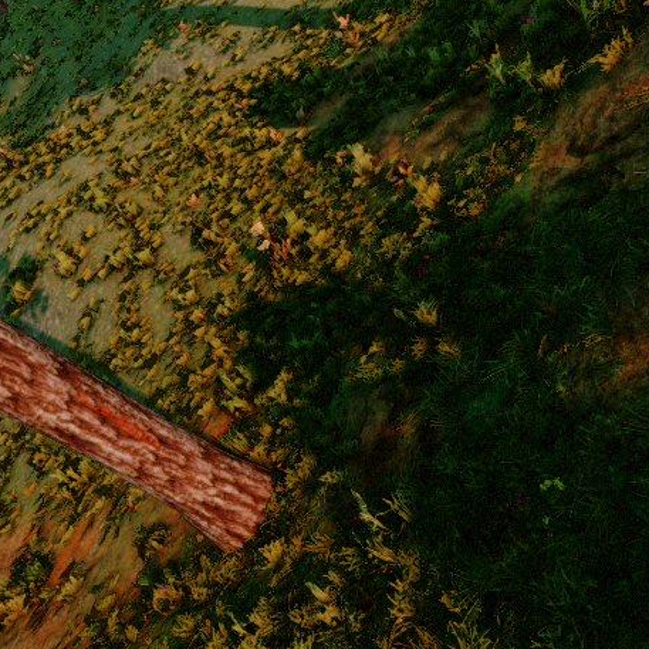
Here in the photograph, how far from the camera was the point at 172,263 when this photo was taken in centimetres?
956

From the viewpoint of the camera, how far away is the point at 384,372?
428cm

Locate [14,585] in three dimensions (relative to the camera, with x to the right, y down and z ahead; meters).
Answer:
(-4.06, 3.45, 5.87)

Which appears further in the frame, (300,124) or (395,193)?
(300,124)

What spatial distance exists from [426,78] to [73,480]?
337 inches

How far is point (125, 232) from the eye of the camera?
35.2ft

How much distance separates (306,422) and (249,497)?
94 centimetres

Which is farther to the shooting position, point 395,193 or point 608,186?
point 395,193

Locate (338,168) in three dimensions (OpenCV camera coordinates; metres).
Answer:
(0.26, -2.74, 8.25)

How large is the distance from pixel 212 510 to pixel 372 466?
1.64 metres

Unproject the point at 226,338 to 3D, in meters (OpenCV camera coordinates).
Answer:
(-1.53, 0.25, 7.16)

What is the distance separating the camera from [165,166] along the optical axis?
1196 cm

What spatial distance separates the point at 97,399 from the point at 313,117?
8783 mm

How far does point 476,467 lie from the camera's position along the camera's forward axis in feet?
8.99

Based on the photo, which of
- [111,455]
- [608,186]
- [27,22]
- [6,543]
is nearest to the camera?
[608,186]

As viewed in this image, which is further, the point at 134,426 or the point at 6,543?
the point at 6,543

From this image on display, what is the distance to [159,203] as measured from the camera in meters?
11.0

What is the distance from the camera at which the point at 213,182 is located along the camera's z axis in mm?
10273

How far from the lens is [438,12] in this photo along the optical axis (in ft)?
30.9

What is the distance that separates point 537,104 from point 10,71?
84.7 feet

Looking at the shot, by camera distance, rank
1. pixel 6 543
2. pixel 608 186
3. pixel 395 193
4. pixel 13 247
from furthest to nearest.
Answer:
pixel 13 247
pixel 6 543
pixel 395 193
pixel 608 186

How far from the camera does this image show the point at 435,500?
283cm

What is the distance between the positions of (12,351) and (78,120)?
1590 cm
